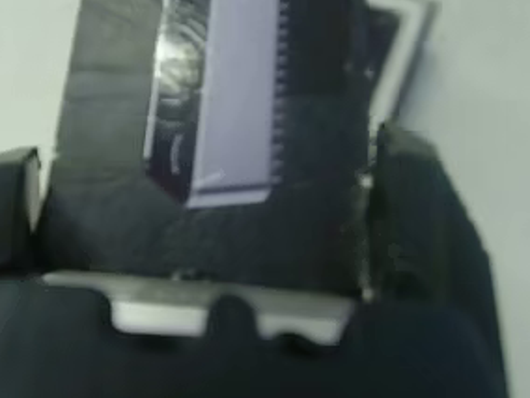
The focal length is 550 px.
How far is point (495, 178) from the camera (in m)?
0.214
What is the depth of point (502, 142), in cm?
22.4
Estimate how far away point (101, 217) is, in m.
0.095
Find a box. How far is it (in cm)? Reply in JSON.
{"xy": [209, 154], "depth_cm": 9.8}
